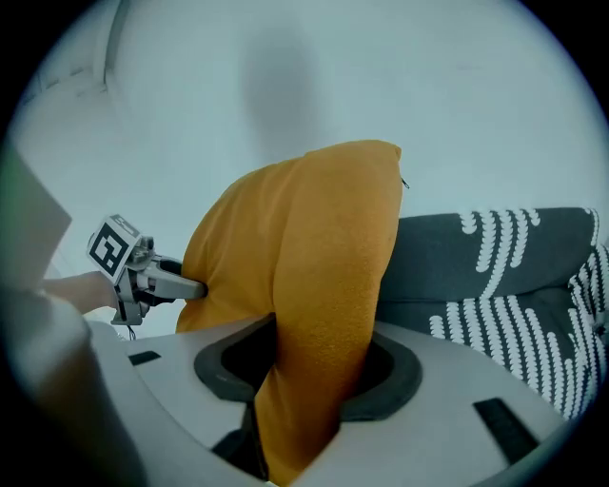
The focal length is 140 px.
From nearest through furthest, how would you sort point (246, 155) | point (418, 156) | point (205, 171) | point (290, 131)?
point (418, 156) < point (290, 131) < point (246, 155) < point (205, 171)

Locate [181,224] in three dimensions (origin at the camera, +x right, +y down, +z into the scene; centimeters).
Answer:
(-82.2, -11.4, 76.7)

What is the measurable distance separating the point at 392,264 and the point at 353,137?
408 millimetres

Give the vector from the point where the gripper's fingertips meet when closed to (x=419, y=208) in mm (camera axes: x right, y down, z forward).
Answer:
(346, -151, 256)

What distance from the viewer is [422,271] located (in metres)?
0.392

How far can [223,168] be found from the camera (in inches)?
21.84

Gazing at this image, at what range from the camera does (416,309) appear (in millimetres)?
423

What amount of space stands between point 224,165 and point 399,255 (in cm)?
77.3

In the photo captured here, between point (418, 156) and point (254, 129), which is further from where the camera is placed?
point (254, 129)

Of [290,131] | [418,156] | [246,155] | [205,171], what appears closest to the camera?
[418,156]

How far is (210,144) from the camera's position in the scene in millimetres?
485

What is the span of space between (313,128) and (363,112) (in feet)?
0.464

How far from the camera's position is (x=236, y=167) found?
52.7 centimetres

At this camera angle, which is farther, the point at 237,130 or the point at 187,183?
the point at 187,183

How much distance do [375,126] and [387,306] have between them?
598 mm

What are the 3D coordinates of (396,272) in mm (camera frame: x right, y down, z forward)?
(309, 108, 442)

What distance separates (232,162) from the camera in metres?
0.515

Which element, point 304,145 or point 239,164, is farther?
point 239,164

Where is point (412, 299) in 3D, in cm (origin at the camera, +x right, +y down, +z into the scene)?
(40.0, 21.9, 45.0)

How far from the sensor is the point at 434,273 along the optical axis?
1.215 feet

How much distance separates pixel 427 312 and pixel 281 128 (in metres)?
0.788

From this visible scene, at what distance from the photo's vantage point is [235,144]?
45.4cm

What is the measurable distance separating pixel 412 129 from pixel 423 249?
0.336 metres

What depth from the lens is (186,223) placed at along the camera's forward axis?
760 mm

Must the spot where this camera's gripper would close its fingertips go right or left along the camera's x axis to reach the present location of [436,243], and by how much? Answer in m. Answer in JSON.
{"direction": "right", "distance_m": 0.394}

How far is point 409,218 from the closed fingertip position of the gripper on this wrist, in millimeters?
448
